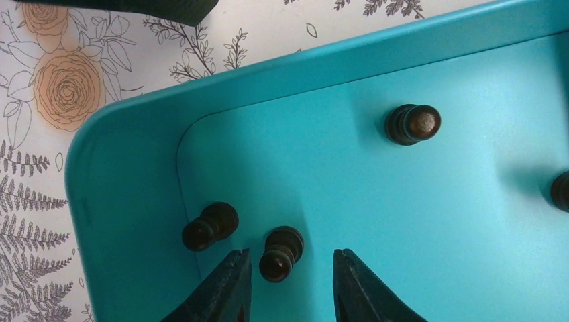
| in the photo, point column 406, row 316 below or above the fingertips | below |
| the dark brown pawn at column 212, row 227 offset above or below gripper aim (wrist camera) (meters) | 0.003 up |
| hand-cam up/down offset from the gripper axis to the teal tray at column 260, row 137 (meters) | 0.028 up |
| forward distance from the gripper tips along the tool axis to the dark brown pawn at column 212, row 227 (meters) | 0.015 |
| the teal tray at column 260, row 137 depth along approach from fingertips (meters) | 0.045 |
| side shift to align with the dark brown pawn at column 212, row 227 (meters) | 0.029 left |
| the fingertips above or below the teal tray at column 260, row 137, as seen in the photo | below |
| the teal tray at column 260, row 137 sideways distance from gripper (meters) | 0.013 left |
